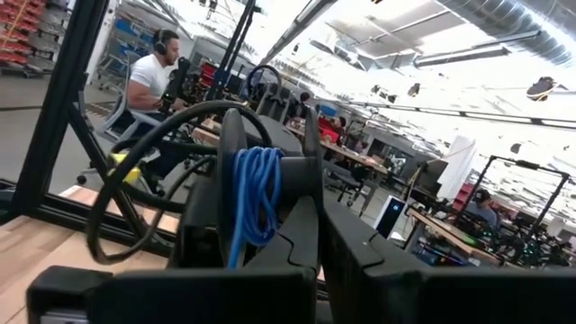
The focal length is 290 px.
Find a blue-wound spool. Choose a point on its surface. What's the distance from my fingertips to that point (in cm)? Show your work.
Where the fingertips would meet: at (315, 208), depth ≈ 10.9 cm
Blue-wound spool: at (256, 161), depth ≈ 11.6 cm
Forward = object depth − fingertip depth = 11.6 − 10.9 = 0.7 cm
Right of the fingertips ≈ -2.3 cm
Down from the fingertips ≈ -1.8 cm
Total distance = √(forward² + right² + down²) = √(0.7² + (-2.3)² + (-1.8)²) = 3.0 cm
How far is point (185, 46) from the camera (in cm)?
538.1
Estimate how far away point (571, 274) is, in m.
0.033
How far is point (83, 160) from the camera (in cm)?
265.7
